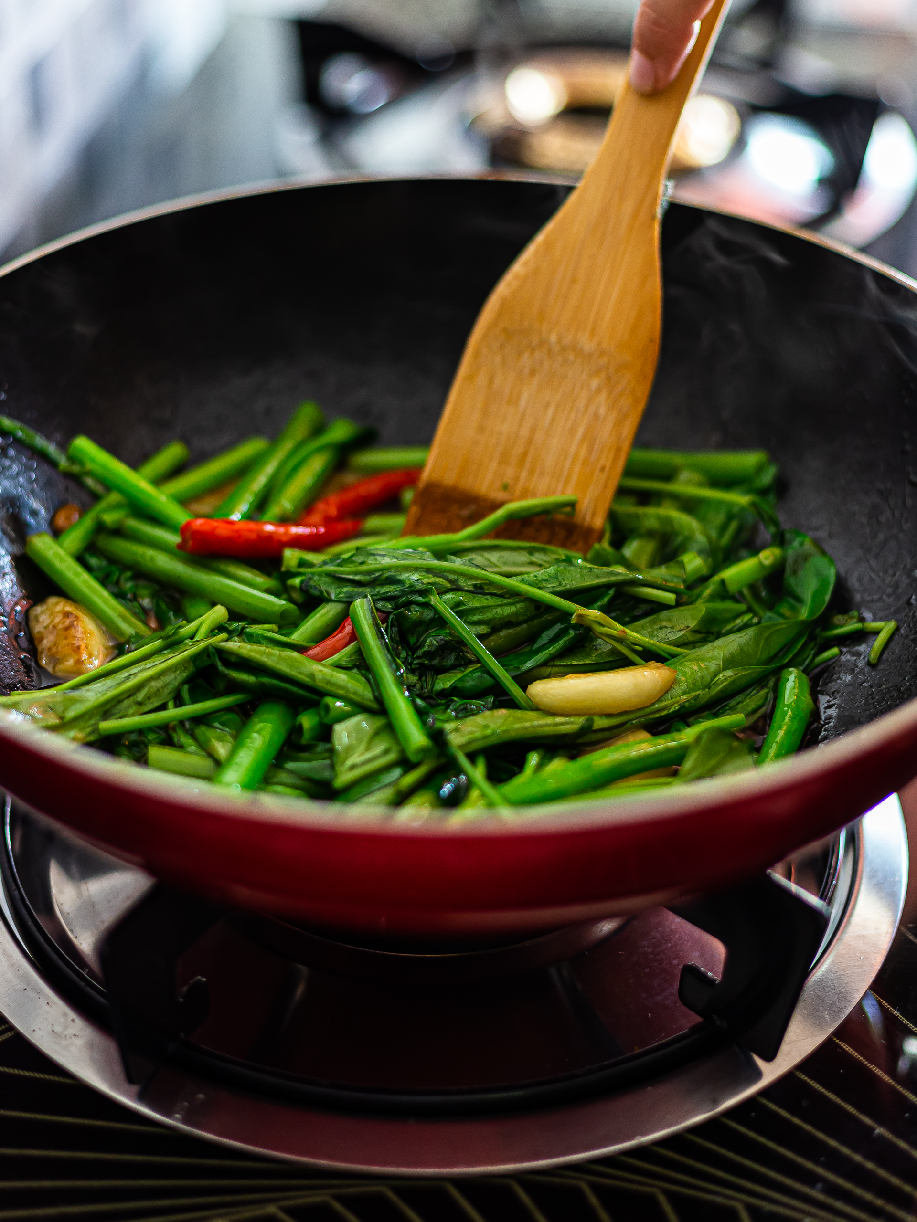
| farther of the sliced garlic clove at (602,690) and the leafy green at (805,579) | leafy green |
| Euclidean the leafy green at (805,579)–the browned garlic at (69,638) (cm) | 20.3 |
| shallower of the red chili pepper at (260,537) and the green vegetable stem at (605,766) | green vegetable stem |
